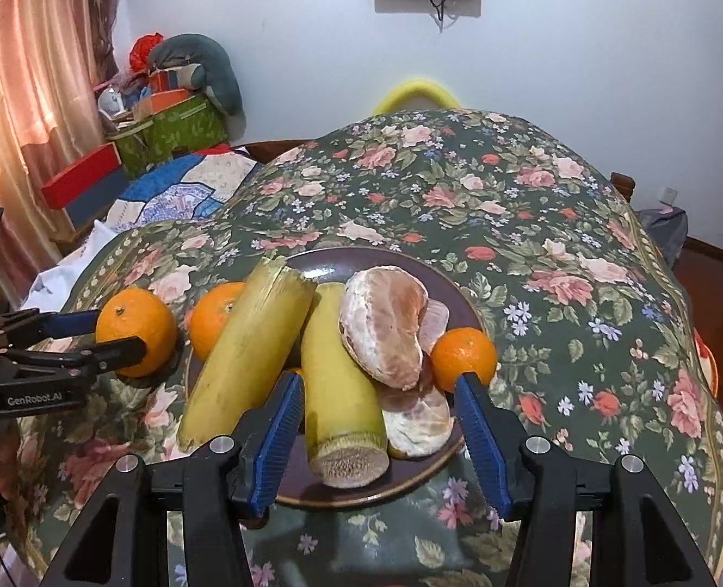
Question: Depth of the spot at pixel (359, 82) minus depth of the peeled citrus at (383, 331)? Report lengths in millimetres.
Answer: 1079 millimetres

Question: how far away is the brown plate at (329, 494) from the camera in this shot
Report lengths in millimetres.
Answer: 140 millimetres

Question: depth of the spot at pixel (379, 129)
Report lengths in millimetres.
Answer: 547 millimetres

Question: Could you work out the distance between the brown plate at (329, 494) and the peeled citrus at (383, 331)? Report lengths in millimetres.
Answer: 83 millimetres

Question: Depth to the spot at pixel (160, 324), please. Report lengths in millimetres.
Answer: 204 millimetres

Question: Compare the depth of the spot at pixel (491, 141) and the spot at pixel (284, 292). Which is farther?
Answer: the spot at pixel (491, 141)

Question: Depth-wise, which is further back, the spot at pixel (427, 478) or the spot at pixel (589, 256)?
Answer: the spot at pixel (589, 256)

